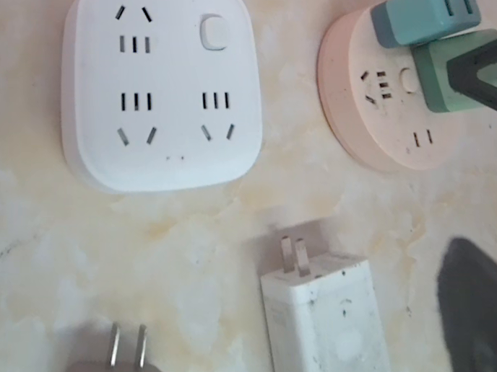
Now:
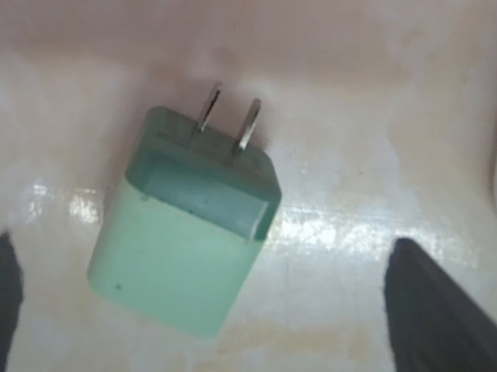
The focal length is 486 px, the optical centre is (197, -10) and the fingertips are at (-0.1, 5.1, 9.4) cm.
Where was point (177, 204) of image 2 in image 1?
out of view
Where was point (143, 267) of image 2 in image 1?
out of view
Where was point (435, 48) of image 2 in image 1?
[10, 67]
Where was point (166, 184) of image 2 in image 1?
out of view
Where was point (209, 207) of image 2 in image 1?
out of view
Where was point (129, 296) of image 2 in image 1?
out of view
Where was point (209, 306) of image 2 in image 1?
out of view
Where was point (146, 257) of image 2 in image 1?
out of view
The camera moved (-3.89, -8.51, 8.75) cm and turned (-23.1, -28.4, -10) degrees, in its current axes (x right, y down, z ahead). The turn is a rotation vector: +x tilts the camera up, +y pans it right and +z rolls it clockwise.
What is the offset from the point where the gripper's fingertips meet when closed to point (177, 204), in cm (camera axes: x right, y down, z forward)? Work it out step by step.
Same point in image 1: out of view, so can't triangulate
Depth ≈ 12.7 cm
Right of the camera ≈ -0.5 cm
Down from the camera ≈ 5.2 cm
Offset = (right, down, depth) − fingertips = (-0.5, 5.2, 12.7) − (-0.1, 5.1, 9.4) = (-0.4, 0.1, 3.3) cm
Between the fingers? no
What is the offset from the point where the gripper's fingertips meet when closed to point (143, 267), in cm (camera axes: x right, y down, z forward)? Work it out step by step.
Same point in image 1: out of view, so can't triangulate
Depth ≈ 12.9 cm
Right of the camera ≈ -1.4 cm
Down from the camera ≈ 6.9 cm
Offset = (right, down, depth) − fingertips = (-1.4, 6.9, 12.9) − (-0.1, 5.1, 9.4) = (-1.3, 1.8, 3.5) cm
Between the fingers? no
